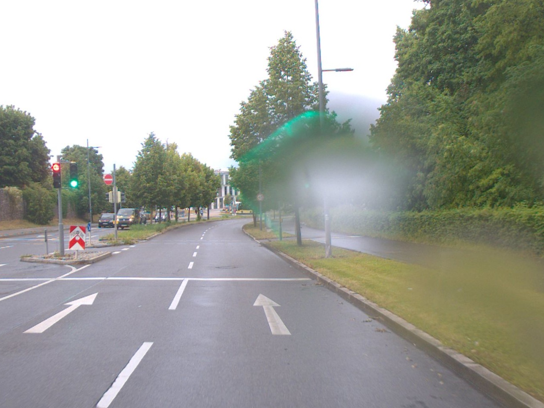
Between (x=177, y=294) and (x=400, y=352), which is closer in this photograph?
(x=400, y=352)

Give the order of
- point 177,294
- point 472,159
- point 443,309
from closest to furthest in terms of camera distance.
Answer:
point 443,309 → point 177,294 → point 472,159

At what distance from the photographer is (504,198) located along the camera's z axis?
81.2 ft

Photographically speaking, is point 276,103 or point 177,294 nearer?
point 177,294

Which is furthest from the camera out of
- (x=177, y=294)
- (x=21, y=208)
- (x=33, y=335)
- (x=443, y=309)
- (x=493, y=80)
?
(x=21, y=208)

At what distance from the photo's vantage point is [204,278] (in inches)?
623

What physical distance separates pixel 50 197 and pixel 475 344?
6830 centimetres

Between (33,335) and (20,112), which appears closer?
(33,335)

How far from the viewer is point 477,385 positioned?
6.20m

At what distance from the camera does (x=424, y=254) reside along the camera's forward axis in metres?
20.3

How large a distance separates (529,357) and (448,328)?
1.87 meters

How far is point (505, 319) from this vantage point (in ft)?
28.2

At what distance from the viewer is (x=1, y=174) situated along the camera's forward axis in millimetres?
73205

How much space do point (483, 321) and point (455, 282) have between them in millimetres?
4039

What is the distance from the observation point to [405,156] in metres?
36.3

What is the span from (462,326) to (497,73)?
26046 millimetres

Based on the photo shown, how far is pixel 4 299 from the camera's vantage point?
39.2ft

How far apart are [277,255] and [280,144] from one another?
9793 millimetres

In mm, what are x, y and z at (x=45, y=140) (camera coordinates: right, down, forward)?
(-25846, -6920, 78316)

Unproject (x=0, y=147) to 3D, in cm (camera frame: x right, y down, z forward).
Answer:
(-2934, -588, 7406)

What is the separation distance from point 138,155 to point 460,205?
40134 mm

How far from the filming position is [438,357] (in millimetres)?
7341

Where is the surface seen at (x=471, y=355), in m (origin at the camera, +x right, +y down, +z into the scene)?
(1.97, 1.42, 6.84)
